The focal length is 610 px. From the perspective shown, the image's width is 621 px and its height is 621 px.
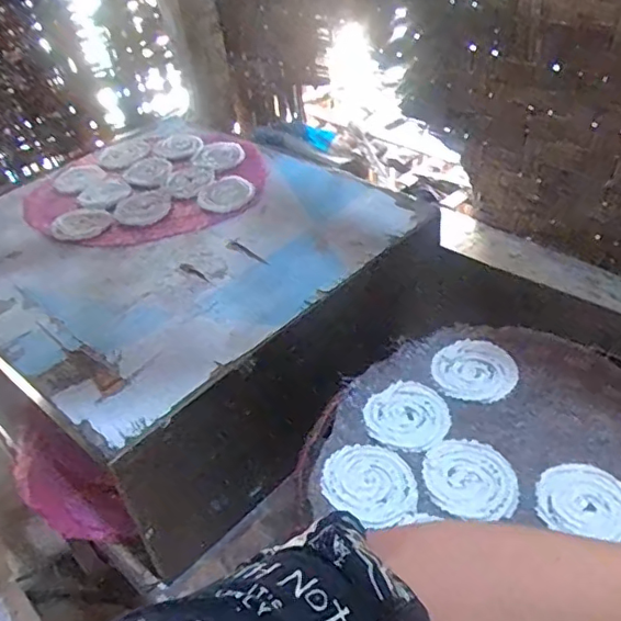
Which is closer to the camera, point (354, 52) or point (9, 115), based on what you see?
point (9, 115)

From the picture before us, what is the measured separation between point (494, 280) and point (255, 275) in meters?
0.288

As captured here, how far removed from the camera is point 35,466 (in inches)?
32.95

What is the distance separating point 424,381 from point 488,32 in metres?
0.536

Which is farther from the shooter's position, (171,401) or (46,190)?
(46,190)

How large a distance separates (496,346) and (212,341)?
0.303 m

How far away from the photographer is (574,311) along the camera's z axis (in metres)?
0.694

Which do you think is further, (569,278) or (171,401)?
(569,278)

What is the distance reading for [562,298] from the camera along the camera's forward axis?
70.2 cm

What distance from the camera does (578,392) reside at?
1.970 feet

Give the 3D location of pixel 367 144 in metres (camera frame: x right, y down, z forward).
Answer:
(0.112, -0.330, 1.221)

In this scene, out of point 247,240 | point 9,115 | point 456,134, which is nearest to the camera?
point 247,240

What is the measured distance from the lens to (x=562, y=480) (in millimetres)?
527

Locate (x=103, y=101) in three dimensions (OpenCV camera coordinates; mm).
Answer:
(-412, -416, 1224)

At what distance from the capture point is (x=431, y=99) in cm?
101.6

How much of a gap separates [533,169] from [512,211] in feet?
0.284

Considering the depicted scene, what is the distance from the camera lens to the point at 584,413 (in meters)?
0.584

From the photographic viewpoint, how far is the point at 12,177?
3.903 ft

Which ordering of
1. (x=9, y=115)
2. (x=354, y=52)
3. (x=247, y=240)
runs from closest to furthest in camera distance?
(x=247, y=240) → (x=9, y=115) → (x=354, y=52)

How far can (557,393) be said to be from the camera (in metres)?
0.601

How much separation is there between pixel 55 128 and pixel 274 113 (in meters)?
0.461

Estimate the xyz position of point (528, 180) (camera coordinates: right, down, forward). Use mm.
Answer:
(338, -202, 955)

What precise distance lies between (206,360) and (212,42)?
2.869 feet
